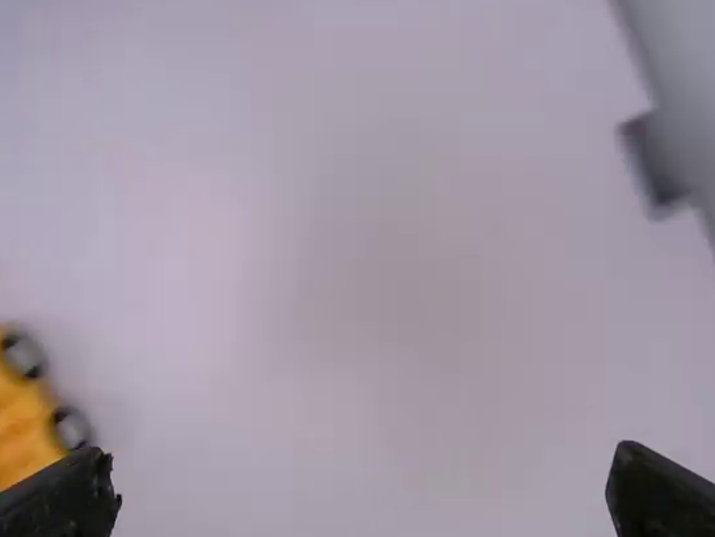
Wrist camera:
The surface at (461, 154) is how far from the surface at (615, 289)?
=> 13.1 cm.
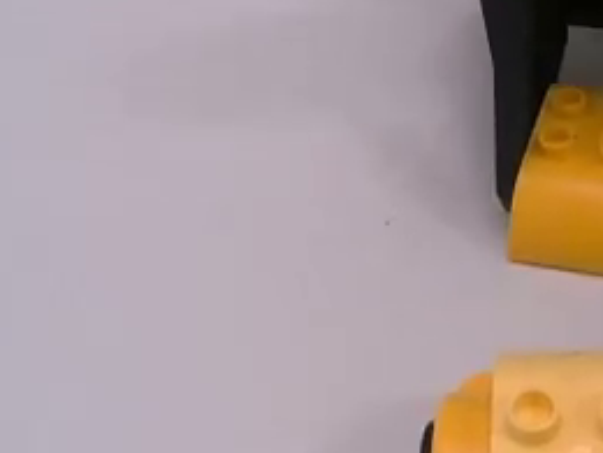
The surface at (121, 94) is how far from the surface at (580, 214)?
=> 17.2 cm.
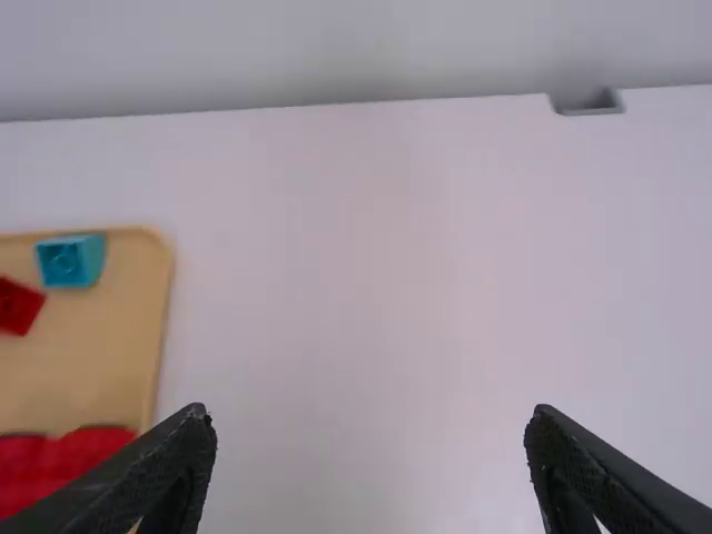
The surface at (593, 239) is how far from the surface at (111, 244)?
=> 36.7 cm.
